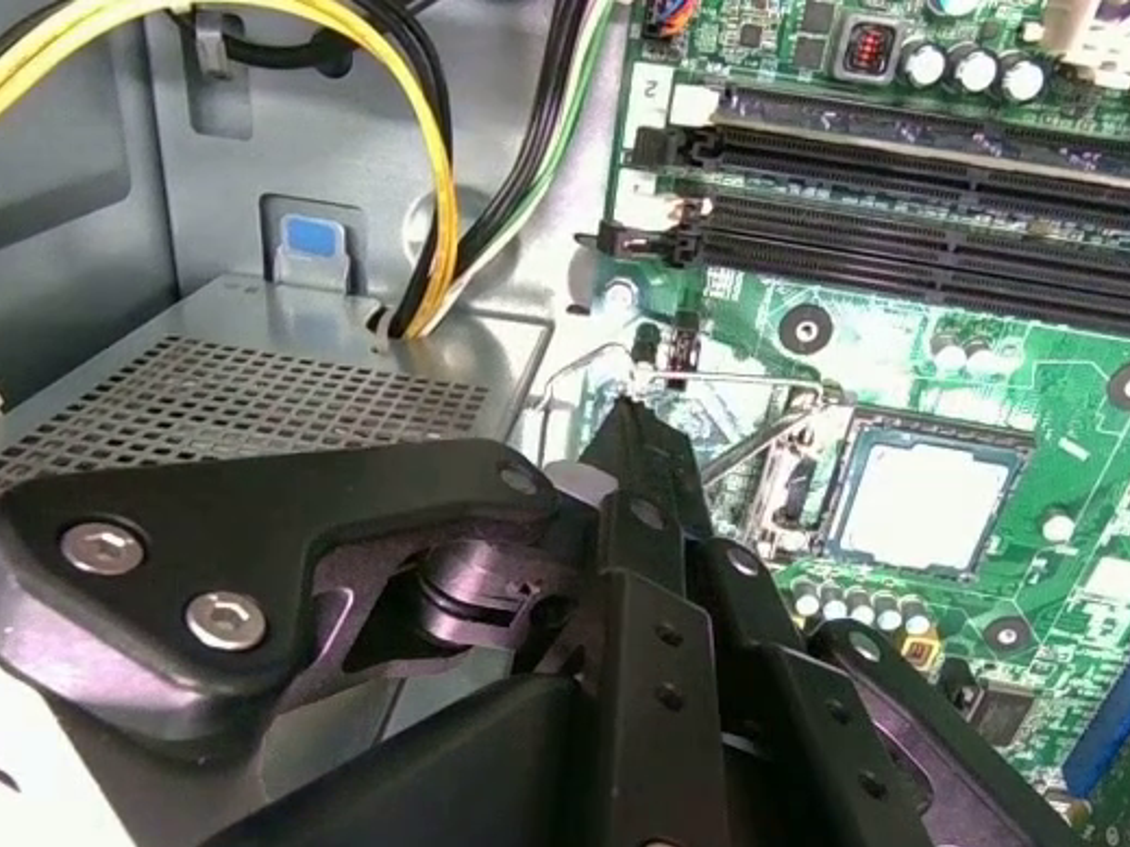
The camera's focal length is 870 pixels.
Compute the depth of the cpu in camera coordinates. [centimeters] Number only. -> 21.0
How much is the width of the cpu? [centimeters] Number only. -> 3.8
